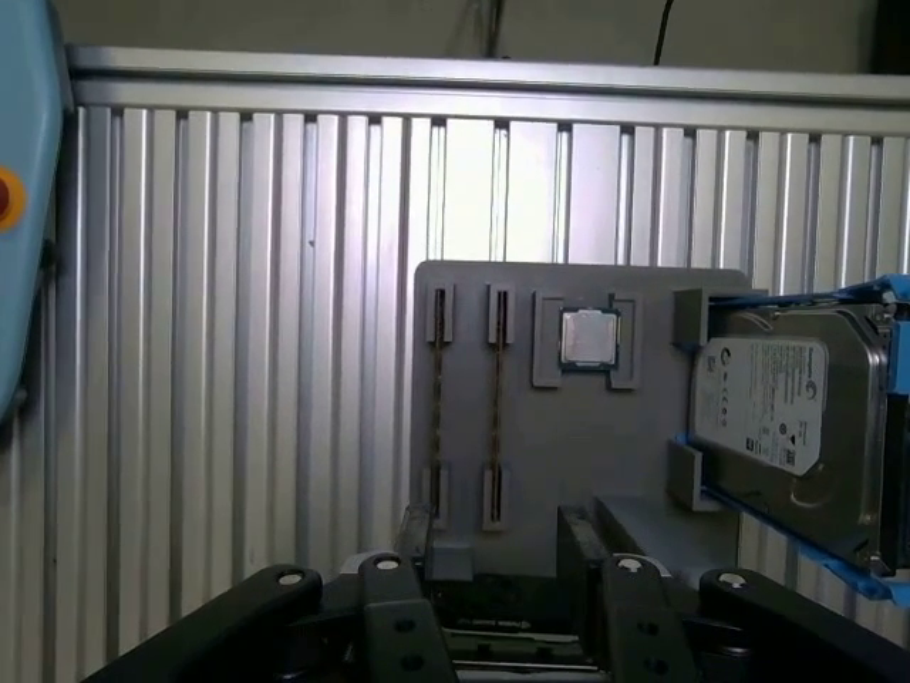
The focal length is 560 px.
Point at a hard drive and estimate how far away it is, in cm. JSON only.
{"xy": [794, 404], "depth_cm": 24.6}
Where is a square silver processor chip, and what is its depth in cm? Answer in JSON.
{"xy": [589, 327], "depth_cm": 33.4}
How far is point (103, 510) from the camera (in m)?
0.35
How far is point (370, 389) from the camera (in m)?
0.35
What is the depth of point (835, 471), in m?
0.22
